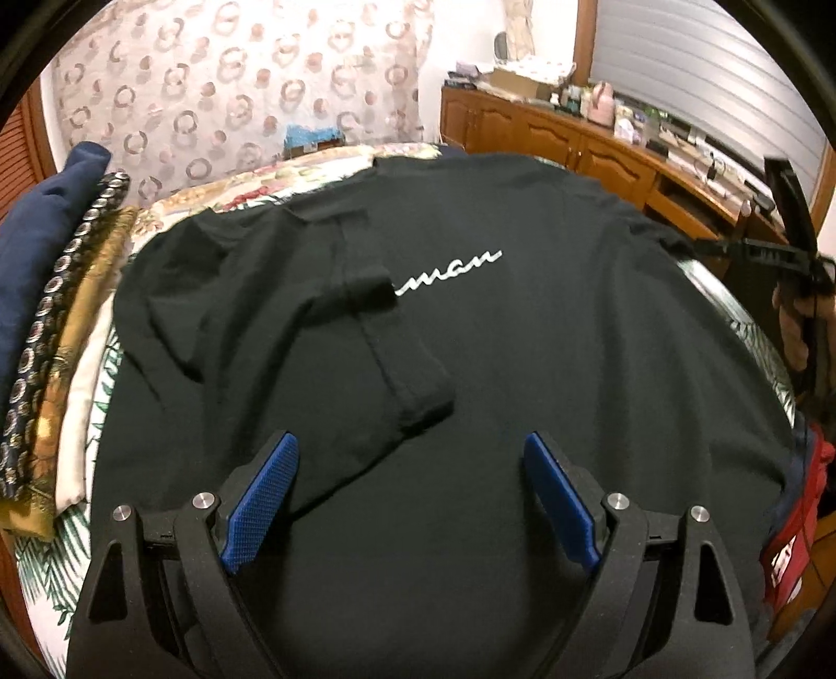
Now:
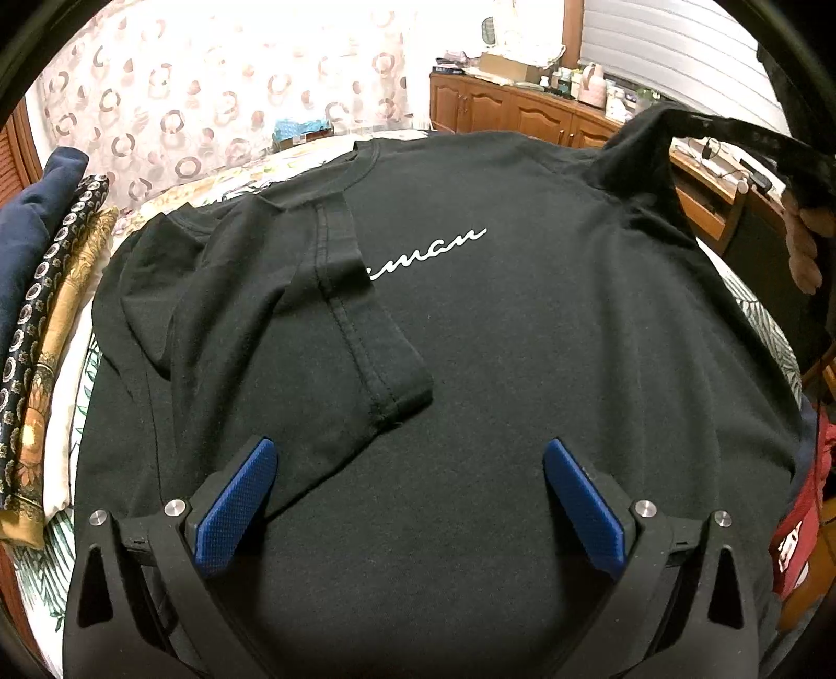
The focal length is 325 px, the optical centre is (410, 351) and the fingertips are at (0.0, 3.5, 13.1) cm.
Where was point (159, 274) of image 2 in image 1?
[184, 277]
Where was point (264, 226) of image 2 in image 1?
[291, 238]
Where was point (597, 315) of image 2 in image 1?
[602, 338]
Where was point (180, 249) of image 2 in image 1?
[204, 254]
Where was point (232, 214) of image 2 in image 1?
[260, 224]
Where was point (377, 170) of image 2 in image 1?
[398, 188]
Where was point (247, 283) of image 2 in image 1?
[277, 292]
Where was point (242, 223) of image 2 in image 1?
[271, 234]
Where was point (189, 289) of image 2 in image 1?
[221, 294]
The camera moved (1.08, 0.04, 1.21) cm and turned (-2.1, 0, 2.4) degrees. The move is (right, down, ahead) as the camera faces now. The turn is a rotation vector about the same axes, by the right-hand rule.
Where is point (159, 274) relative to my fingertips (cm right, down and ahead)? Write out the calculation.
In image 1: (184, 277)
Lens distortion: too large to triangulate
Depth ≈ 15.3 cm
Right of the camera ≈ -15.6 cm
Down from the camera ≈ -4.8 cm
From the fingertips = (right, down, depth) - fingertips = (-15.6, -4.8, 15.3) - (0.0, 3.5, 13.1) = (-15.6, -8.3, 2.2) cm
Between the fingers? no
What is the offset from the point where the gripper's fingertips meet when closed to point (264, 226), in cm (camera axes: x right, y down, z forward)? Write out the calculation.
In image 1: (291, 238)
Lens distortion: too large to triangulate
Depth ≈ 18.2 cm
Right of the camera ≈ -9.3 cm
Down from the camera ≈ -8.0 cm
From the fingertips = (right, down, depth) - fingertips = (-9.3, -8.0, 18.2) - (0.0, 3.5, 13.1) = (-9.3, -11.5, 5.1) cm
Between the fingers? no
